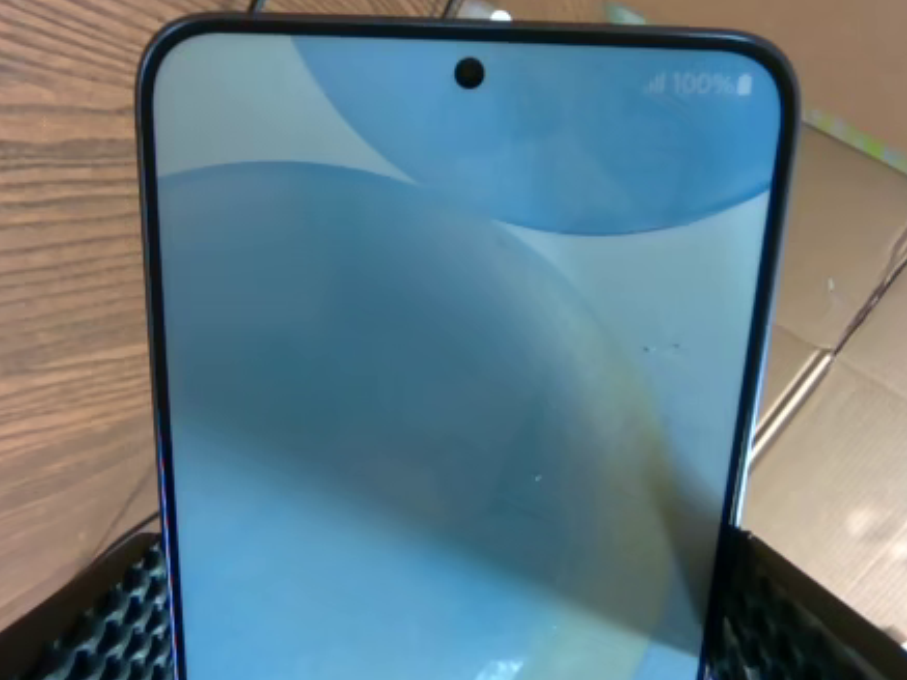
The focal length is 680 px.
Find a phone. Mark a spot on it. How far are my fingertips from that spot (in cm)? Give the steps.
Where the fingertips would meet: at (418, 573), depth ≈ 9.5 cm
Phone: at (461, 202), depth ≈ 7.9 cm
Ahead = object depth - fingertip depth = 7.9 - 9.5 = -1.6 cm
Right of the fingertips ≈ 0.5 cm
Down from the fingertips ≈ -4.9 cm
Straight-line distance = √(ahead² + right² + down²) = √((-1.6)² + 0.5² + (-4.9)²) = 5.2 cm
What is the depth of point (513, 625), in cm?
9.0
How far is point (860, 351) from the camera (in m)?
0.820
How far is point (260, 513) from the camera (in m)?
0.086
